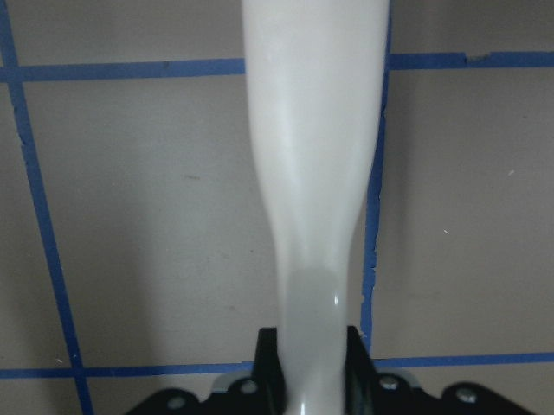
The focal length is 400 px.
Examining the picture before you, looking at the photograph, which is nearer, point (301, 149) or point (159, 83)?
point (301, 149)

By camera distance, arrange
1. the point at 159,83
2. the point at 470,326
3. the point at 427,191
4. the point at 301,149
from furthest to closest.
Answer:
the point at 470,326
the point at 427,191
the point at 159,83
the point at 301,149

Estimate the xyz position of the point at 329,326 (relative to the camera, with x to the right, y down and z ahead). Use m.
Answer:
(0.015, 0.039, 0.126)

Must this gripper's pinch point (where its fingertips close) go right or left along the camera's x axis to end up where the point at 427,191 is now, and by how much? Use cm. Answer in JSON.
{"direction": "right", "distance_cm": 9.3}

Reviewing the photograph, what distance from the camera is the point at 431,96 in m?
0.266

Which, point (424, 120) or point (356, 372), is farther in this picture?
point (424, 120)

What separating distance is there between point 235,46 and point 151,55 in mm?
54

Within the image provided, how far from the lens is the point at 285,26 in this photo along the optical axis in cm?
11.5

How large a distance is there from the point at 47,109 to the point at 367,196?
0.226 meters

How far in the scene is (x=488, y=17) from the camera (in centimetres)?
25.1

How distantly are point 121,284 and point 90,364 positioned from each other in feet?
0.272

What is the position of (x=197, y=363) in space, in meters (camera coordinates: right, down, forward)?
(-0.070, 0.132, 0.332)

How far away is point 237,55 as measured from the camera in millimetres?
256

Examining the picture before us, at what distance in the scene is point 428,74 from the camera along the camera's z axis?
10.31 inches

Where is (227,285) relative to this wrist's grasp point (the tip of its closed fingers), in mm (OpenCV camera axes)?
(-53, 3, 150)

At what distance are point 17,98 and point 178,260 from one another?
0.153m

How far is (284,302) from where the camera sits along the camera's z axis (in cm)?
12.7

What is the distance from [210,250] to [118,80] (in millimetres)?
133

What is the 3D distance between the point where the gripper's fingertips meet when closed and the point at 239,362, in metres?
0.193

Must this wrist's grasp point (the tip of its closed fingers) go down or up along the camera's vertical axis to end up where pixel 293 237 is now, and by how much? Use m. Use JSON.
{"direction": "up", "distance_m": 0.050}

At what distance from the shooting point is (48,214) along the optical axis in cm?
28.9

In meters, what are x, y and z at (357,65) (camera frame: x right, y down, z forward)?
(0.022, -0.040, 0.115)

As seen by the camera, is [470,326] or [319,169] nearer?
[319,169]

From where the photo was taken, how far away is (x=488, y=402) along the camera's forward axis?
3.99 inches

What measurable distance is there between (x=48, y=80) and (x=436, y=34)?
252 millimetres

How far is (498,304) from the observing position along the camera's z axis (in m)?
0.319

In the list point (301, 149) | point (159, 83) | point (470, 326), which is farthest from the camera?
point (470, 326)
